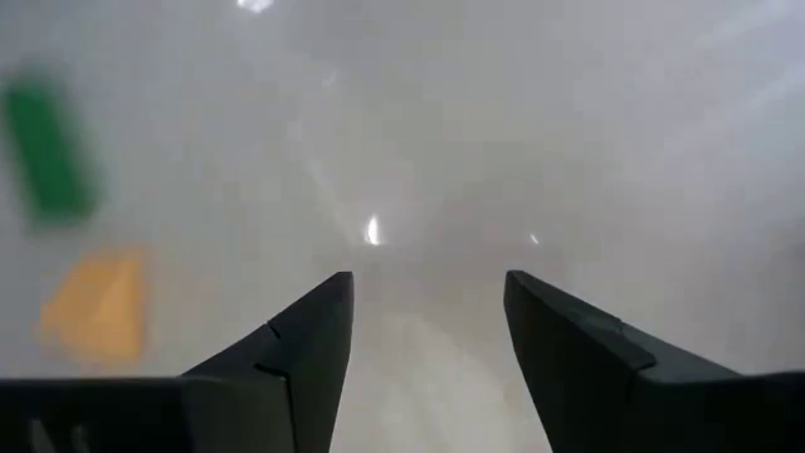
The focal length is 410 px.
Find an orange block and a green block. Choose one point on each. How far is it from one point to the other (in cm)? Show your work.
Orange block: pixel (102, 302), depth ~ 22.0 cm
Green block: pixel (47, 150), depth ~ 22.7 cm
Gap in the image plane ~ 9.1 cm
Depth gap = 22.7 - 22.0 = 0.7 cm
Straight-line distance = sqrt(gap in the image plane**2 + depth gap**2) = sqrt(9.1**2 + 0.7**2) = 9.1 cm
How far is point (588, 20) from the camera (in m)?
0.192
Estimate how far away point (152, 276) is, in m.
0.217
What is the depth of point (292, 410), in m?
0.060
